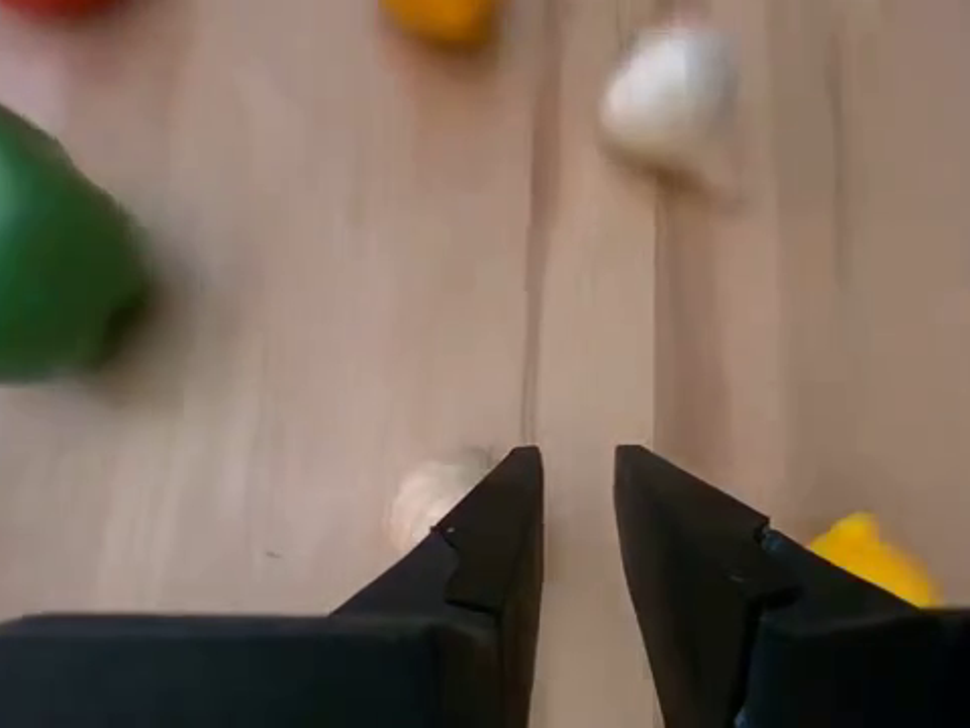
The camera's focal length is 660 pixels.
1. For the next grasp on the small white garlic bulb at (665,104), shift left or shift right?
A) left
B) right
B
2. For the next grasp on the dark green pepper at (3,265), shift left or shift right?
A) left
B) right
A
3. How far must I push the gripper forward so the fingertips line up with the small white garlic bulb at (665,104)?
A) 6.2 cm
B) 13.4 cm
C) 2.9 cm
B
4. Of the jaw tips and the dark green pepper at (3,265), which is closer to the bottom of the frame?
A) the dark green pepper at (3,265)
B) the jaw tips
B
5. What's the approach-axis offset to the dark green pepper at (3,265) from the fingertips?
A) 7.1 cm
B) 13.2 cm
A
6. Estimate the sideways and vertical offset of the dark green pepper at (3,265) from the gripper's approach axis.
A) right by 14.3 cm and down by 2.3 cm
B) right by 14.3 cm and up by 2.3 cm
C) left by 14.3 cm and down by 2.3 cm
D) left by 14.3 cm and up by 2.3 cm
D
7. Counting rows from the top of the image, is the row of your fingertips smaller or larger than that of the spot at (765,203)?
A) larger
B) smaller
A
